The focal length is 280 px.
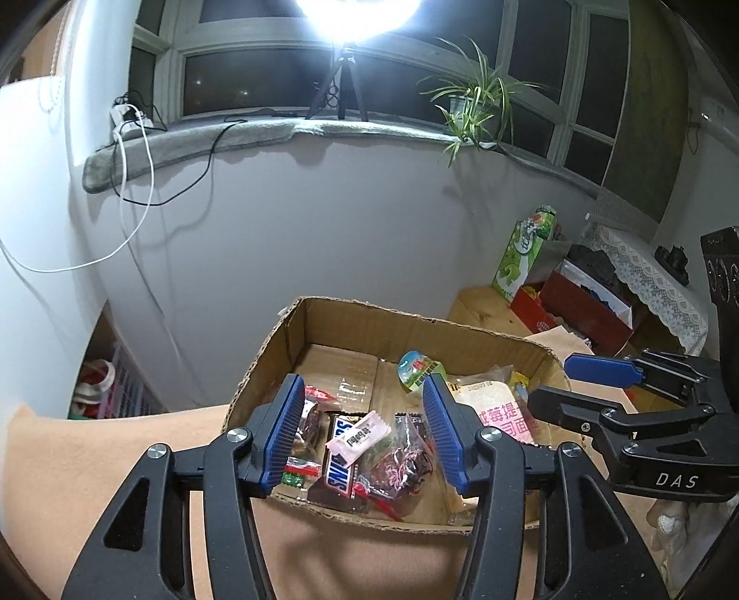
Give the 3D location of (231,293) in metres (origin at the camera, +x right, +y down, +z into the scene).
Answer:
(-0.297, -0.030, 0.587)

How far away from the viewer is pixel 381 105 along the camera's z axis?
1076 millimetres

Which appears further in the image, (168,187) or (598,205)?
(598,205)

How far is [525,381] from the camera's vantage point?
261 millimetres

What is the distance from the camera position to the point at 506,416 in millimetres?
198

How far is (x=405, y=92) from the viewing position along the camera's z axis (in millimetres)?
1052

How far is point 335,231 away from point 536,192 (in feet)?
2.043

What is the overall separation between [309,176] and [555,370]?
19.63 inches

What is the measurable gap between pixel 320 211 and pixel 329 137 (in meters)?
0.153

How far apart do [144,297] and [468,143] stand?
2.683 ft

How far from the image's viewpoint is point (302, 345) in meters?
0.277

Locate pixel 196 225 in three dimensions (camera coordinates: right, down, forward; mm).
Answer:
(-325, -157, 466)

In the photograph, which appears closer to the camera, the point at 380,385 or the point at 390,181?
the point at 380,385

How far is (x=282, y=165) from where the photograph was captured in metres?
0.458

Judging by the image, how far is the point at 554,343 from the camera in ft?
1.102

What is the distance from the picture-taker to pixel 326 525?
15.9cm

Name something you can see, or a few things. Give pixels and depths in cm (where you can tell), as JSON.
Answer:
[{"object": "lamp", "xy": [358, 11]}, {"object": "cardboard box", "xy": [295, 323], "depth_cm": 24.6}, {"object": "bread bag", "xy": [501, 415], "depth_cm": 19.7}]

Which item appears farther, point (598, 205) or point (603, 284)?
point (598, 205)
